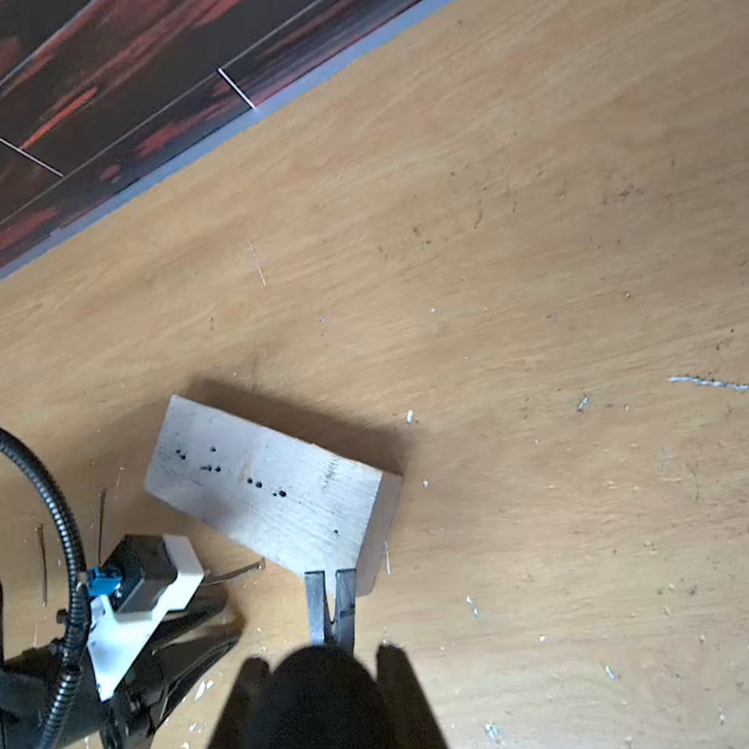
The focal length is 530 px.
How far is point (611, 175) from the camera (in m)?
0.342
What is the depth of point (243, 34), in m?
0.473
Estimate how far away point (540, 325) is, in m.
0.344
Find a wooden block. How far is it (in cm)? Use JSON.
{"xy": [298, 501], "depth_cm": 36.1}
